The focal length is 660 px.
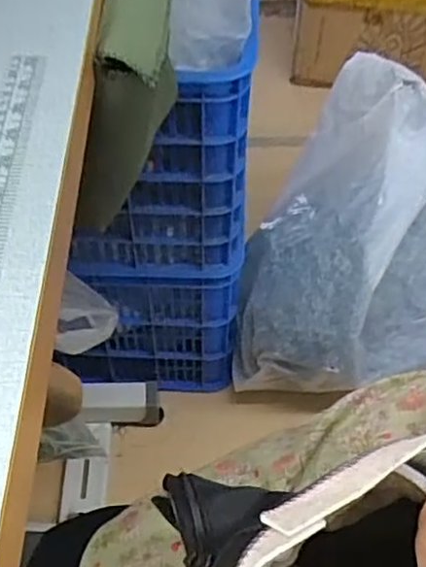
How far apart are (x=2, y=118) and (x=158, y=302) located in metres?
0.62

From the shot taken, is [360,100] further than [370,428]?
Yes

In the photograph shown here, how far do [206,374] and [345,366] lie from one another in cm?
27.1

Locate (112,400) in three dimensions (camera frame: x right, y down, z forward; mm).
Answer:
(-168, 196, 1071)

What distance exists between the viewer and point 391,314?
40.48 inches

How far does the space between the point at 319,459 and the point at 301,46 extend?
153.9 centimetres

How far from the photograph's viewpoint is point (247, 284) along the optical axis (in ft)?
3.35

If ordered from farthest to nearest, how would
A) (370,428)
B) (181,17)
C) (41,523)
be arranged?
(41,523), (181,17), (370,428)

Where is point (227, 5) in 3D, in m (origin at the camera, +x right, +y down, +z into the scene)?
(0.013, -0.274, 0.723)

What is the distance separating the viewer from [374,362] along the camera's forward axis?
39.97 inches

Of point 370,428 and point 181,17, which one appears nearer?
point 370,428

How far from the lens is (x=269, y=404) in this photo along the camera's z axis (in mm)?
1155

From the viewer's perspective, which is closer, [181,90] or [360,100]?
[181,90]

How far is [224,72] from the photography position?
0.76 metres

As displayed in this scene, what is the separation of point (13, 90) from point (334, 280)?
2.082 feet

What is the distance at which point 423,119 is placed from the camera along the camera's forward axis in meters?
1.11

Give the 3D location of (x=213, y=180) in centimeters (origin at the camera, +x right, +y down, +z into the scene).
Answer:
(0.0, -12.3, 84.6)

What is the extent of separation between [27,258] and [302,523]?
0.21 m

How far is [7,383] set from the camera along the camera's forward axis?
29.0 cm

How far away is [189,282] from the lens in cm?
96.4

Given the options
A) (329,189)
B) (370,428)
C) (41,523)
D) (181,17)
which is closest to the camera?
(370,428)

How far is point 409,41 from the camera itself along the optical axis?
1760mm

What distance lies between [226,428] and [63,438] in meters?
0.48
